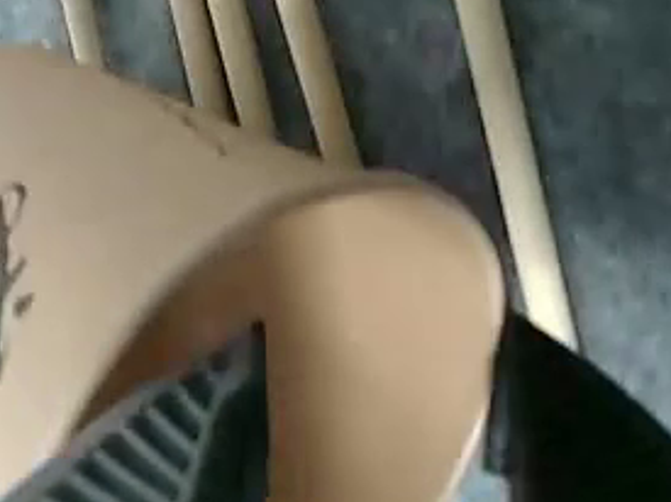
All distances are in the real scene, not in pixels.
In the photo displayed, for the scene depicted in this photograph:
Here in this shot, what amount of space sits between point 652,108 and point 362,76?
5.1cm

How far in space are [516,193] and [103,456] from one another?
7.3 centimetres

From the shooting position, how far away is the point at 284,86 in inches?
7.38

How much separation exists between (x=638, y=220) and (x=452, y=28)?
0.04m

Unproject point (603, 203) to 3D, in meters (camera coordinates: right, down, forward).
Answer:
(0.036, -0.006, 0.149)

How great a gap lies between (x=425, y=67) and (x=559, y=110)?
0.078ft

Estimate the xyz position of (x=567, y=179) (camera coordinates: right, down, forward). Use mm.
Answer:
(32, -10, 152)

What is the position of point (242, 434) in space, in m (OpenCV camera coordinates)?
(-0.009, 0.019, 0.116)

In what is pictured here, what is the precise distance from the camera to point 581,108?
147 millimetres

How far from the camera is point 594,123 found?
0.15 m

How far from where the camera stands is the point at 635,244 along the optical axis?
5.83 inches

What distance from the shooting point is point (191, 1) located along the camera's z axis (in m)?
0.19

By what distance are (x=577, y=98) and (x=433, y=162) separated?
0.03 metres

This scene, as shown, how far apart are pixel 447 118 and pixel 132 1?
0.08 metres

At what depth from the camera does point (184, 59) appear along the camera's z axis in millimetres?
204

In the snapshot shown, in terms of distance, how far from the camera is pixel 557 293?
0.518ft

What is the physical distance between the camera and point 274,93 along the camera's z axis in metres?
0.19

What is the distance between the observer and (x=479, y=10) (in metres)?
0.15
